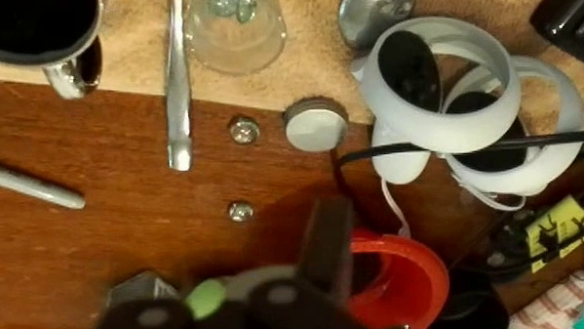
Seen from the camera, the spot at pixel column 260, row 61 lies at a depth of 38.6 cm.
Seen from the camera, the spot at pixel column 578, row 101 lies at a depth of 42.1 cm.
Depth-wise, of the spot at pixel column 520, row 191 and the spot at pixel column 84, row 74, the nearer is the spot at pixel column 84, row 74.
The spot at pixel column 450, row 160 is at a depth of 45.0 cm.
The estimated depth of the spot at pixel column 167, row 126 from the camera is 49.1 cm.
